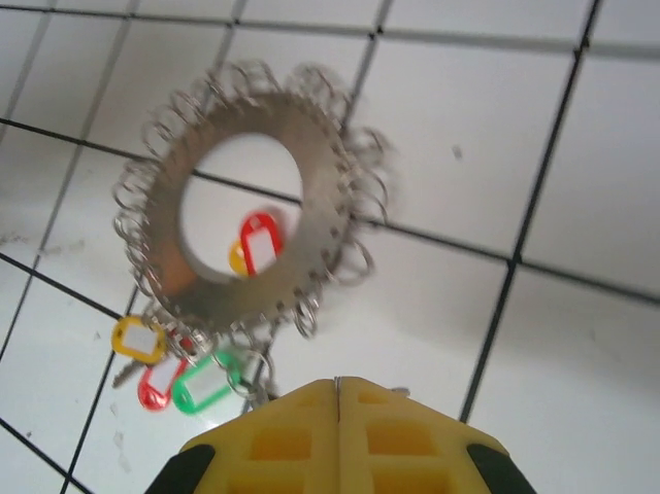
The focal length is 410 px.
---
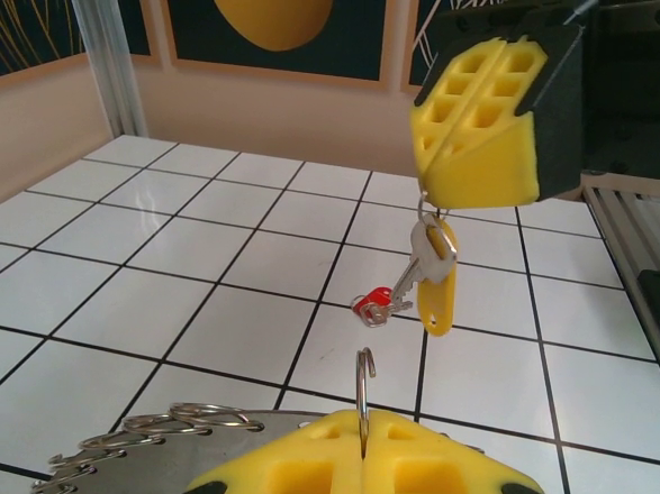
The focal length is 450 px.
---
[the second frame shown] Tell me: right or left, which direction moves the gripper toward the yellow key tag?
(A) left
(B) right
(B) right
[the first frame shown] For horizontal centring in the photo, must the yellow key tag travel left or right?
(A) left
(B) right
(B) right
